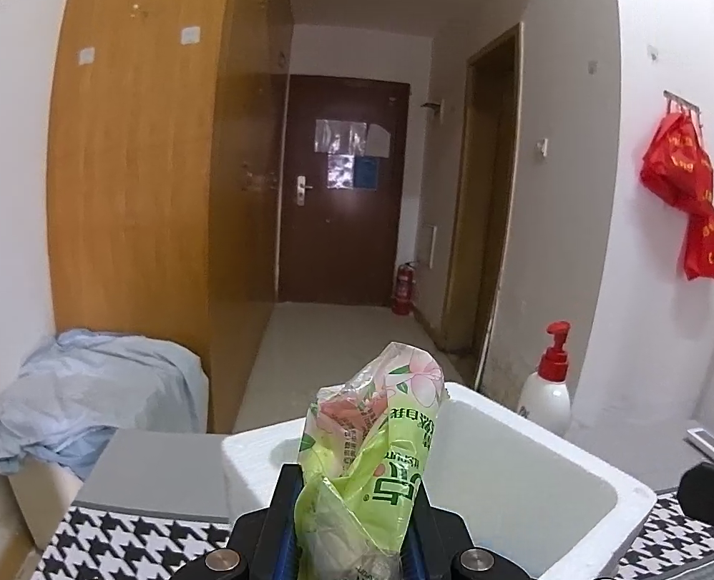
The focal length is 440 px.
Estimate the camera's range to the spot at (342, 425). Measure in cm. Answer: 10.6 cm.
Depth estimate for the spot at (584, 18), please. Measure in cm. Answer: 133.3 cm.
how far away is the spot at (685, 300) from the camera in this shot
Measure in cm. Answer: 136.8 cm.
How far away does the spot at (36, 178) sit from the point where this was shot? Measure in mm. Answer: 1116 mm.
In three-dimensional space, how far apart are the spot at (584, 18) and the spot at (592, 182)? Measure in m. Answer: 0.702 m.
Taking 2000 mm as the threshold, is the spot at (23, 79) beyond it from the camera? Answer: No.
